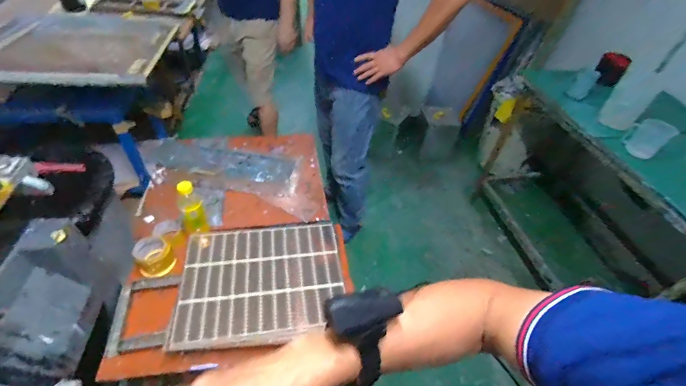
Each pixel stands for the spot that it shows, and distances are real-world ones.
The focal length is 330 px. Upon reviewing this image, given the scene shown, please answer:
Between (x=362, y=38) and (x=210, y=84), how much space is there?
168.3 cm

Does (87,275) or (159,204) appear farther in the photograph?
(159,204)

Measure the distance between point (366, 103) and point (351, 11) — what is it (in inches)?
13.59

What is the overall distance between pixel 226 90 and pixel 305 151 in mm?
1350

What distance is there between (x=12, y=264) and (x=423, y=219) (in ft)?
6.19

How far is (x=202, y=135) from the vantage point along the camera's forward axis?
2.51 meters

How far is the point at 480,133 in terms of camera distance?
7.237 ft

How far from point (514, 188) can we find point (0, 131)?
2.77 meters

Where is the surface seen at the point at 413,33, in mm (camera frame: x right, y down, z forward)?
(253, -574, 1178)

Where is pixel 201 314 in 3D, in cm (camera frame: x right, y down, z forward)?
(-36.5, 31.5, 84.7)

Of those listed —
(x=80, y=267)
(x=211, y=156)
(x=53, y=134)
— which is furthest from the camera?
(x=53, y=134)

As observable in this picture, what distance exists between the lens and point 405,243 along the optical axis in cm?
219.2

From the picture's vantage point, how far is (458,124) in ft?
7.24

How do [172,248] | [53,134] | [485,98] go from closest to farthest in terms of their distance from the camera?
1. [172,248]
2. [53,134]
3. [485,98]

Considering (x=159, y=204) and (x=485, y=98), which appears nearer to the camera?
(x=159, y=204)

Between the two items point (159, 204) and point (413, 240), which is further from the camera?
point (413, 240)

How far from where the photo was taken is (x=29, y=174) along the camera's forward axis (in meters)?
0.65

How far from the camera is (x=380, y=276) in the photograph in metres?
2.08

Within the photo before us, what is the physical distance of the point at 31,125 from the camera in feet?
5.36

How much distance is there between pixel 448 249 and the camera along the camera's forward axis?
2.25 meters

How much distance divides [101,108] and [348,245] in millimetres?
1566

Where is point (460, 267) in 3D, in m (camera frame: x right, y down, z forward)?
(0.807, 0.511, 2.250)

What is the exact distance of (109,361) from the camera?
776 mm
